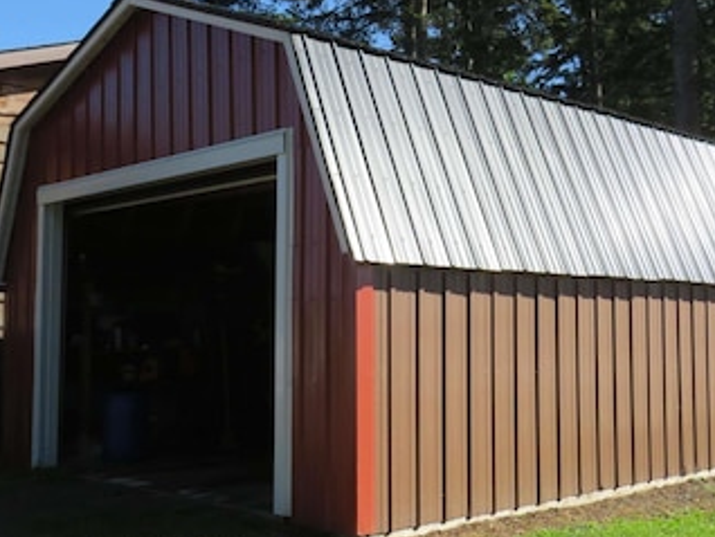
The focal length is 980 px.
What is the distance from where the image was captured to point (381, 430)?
6.33 metres

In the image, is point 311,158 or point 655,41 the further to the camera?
point 655,41

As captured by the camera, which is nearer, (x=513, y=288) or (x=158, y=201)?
(x=513, y=288)

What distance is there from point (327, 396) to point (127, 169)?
3.26 meters

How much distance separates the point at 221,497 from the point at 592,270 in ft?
11.5

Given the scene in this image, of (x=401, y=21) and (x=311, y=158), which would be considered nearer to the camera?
(x=311, y=158)

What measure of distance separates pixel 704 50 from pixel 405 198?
2259cm

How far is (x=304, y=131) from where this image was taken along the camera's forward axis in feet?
22.0

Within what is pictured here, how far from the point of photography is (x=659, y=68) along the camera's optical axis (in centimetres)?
2655

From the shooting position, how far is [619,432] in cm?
820

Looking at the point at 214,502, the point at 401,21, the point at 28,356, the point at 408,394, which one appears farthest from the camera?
the point at 401,21

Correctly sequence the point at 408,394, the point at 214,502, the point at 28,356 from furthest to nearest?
the point at 28,356, the point at 214,502, the point at 408,394

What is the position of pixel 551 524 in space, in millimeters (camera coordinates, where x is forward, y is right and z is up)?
(7049, 1398, -1841)

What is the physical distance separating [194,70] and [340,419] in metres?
3.23

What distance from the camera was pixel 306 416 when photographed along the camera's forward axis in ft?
21.9

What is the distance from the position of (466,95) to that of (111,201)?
3.76 metres

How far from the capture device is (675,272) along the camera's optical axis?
876 cm

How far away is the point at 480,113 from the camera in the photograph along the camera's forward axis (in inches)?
301

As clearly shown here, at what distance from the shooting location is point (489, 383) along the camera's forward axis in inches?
277

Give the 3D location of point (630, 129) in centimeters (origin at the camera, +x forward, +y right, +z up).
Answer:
(924, 258, 131)

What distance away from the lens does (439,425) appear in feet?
22.0

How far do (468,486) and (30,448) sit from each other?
480 cm

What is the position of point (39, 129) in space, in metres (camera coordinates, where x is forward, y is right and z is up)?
(9.81, -3.19, 1.40)
